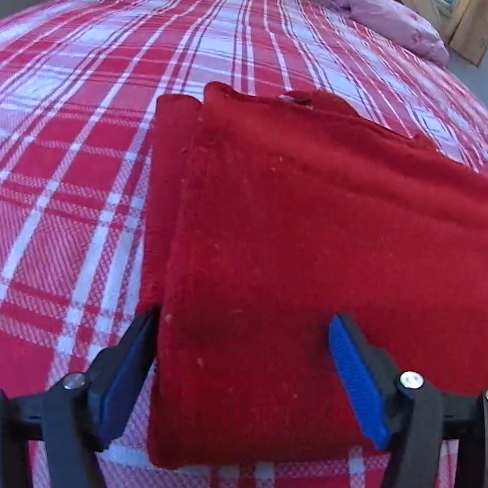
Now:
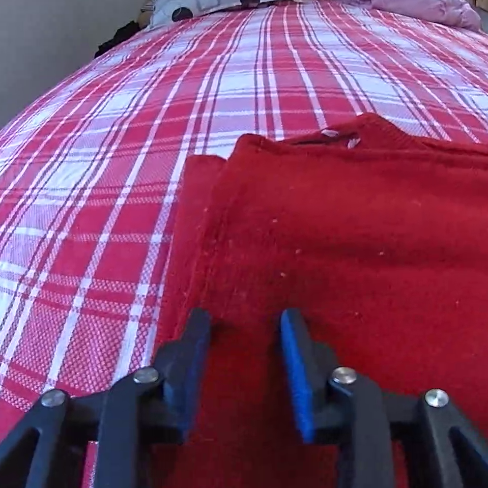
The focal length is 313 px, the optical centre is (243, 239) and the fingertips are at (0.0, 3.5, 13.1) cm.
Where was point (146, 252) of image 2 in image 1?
[119, 166]
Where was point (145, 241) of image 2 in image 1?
[118, 156]
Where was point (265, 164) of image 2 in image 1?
[240, 111]
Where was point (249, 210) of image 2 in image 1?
[231, 147]
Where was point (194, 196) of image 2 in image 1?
[172, 126]
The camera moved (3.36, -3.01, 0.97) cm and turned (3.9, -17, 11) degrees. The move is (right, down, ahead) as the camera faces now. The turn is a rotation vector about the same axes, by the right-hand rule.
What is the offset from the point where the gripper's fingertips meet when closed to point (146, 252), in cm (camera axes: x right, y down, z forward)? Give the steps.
In image 1: (119, 166)
Lens distortion: too large to triangulate
Depth ≈ 18.6 cm
Right of the camera = (x − centre x) × depth / focal length = (146 − 243) × 18.6 / 313 = -5.8 cm
Down from the camera = (y − centre y) × depth / focal length = (252 − 239) × 18.6 / 313 = 0.8 cm
From the fingertips = (right, down, depth) − fingertips = (-5.8, 0.8, 18.6) − (0.0, 3.5, 13.1) = (-5.8, -2.7, 5.5) cm
Between the fingers? no
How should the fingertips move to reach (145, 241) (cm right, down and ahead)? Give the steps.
In image 1: (118, 156)
Lens distortion: too large to triangulate
Depth ≈ 19.4 cm
Right of the camera ≈ -6.3 cm
Down from the camera ≈ 0.1 cm
From the fingertips = (right, down, depth) − fingertips = (-6.3, 0.1, 19.4) − (0.0, 3.5, 13.1) = (-6.3, -3.4, 6.3) cm
Between the fingers? no
